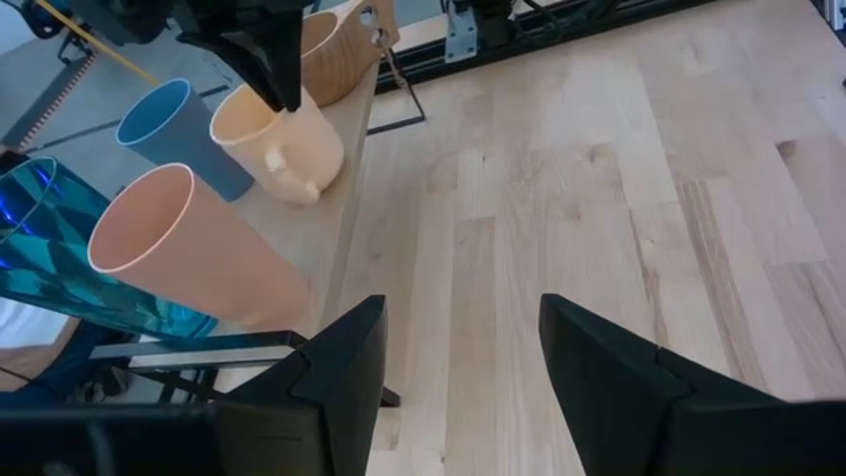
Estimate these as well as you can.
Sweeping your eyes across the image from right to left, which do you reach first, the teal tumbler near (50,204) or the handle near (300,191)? the handle
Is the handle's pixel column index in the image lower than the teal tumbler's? no
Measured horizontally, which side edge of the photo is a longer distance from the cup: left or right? right
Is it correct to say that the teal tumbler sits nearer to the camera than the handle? yes
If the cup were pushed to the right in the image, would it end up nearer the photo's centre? yes
